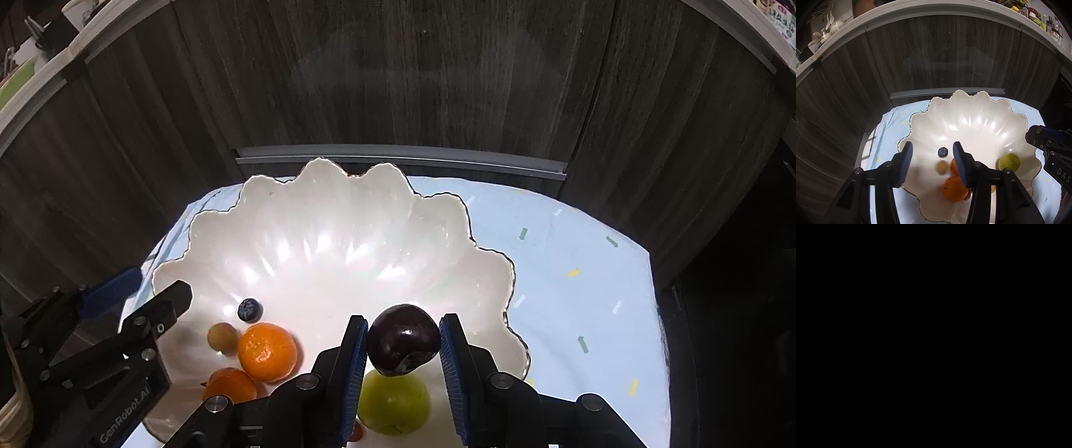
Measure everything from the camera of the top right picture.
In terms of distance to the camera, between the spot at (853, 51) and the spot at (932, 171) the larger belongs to the spot at (853, 51).
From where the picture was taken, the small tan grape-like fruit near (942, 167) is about 19 centimetres away.
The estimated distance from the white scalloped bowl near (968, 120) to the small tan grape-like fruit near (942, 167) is 13 centimetres.
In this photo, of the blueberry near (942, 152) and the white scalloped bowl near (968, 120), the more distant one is the white scalloped bowl.
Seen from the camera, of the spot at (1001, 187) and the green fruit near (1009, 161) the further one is the green fruit near (1009, 161).
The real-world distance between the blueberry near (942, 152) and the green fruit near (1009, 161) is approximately 14 centimetres.
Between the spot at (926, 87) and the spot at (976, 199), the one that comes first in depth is the spot at (976, 199).
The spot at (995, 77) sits 39 centimetres from the camera.
